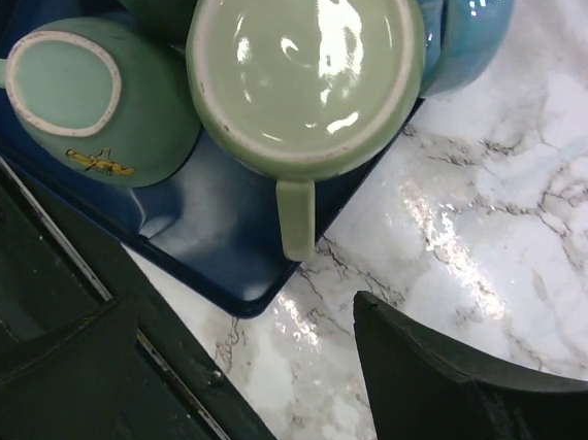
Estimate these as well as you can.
Taken left-right from the claw, the blue mug near x=465, y=28 is located 71 millimeters right.
The side offset from the fingertips to the blue tray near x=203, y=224 works out to 26 millimeters left.
Looking down the gripper's axis, the fingertips are behind the blue mug near x=465, y=28 by 51 millimeters.
